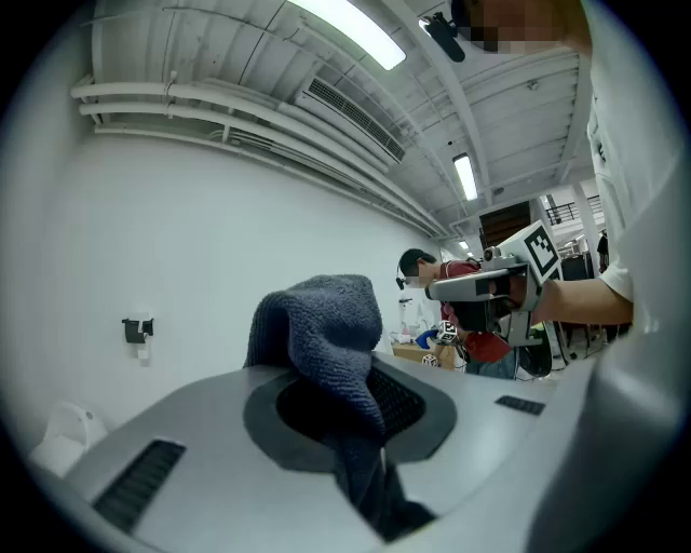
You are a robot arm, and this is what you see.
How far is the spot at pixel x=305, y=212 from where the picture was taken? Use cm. Roughly 155.7cm
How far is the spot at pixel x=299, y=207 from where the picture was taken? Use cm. Roughly 152.1cm
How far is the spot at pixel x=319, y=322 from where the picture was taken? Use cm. Roughly 7.0cm
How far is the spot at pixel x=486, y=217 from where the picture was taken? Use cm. Roughly 331.7cm
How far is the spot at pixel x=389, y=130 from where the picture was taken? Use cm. Roughly 141.8cm
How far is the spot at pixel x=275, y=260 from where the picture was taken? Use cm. Roughly 127.0cm
